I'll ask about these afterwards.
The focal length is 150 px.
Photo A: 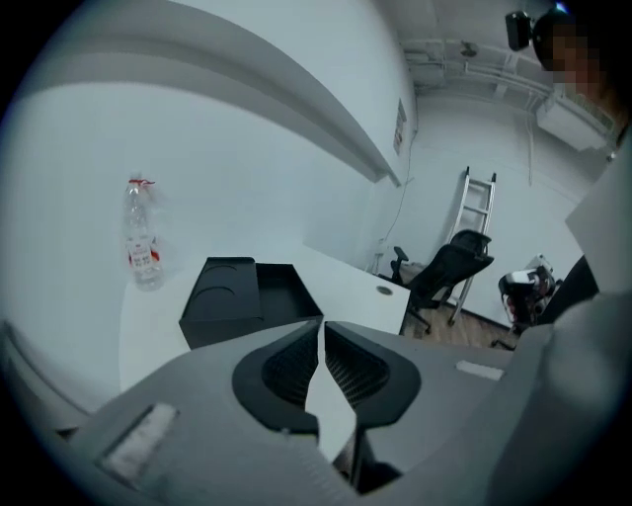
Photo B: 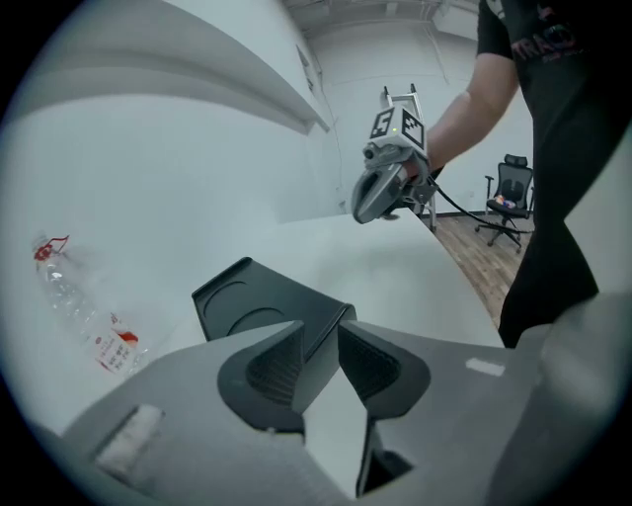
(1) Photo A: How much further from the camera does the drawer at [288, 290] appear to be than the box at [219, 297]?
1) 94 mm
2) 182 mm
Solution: 2
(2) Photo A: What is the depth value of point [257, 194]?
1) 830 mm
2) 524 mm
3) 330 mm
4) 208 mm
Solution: 2
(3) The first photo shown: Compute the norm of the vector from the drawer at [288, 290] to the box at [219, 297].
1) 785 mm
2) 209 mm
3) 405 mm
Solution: 2
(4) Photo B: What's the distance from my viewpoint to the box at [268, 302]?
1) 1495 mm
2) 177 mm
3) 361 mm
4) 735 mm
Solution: 2
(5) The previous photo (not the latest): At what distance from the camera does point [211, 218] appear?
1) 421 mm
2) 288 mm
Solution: 1
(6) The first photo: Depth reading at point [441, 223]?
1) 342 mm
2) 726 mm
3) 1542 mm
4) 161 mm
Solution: 3
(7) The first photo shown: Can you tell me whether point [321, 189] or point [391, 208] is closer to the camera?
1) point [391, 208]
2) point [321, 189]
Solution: 2
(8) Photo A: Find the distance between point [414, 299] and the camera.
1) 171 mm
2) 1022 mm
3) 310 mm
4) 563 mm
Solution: 2
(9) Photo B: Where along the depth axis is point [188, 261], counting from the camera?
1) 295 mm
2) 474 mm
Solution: 1
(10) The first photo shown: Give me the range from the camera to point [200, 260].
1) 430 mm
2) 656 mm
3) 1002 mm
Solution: 1
